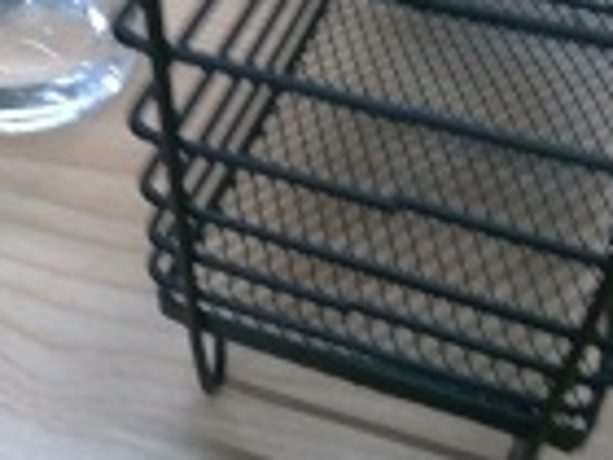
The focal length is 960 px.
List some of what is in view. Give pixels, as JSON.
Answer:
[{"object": "black wire cutlery basket", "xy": [496, 76]}]

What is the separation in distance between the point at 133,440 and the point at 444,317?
0.237 feet

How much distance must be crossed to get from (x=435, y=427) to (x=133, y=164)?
0.101m

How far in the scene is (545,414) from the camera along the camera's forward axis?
15.6 centimetres

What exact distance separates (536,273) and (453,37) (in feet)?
0.264

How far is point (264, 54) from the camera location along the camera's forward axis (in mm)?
270

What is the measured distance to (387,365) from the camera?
170 mm

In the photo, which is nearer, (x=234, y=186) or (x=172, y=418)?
(x=172, y=418)

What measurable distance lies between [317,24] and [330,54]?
1.2cm

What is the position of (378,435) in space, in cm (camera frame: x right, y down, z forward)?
(1.4, 4.2, 19.6)

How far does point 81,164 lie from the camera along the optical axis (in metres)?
0.242

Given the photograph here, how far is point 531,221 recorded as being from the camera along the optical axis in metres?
0.230

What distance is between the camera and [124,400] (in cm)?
19.9

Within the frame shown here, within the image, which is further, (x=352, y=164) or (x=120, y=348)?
(x=352, y=164)

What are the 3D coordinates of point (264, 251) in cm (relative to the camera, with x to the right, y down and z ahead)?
(-1.0, 0.5, 22.4)

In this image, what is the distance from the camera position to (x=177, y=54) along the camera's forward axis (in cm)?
12.7

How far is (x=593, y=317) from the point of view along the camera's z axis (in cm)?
13.3

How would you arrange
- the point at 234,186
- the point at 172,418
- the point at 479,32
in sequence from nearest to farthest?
the point at 172,418
the point at 234,186
the point at 479,32
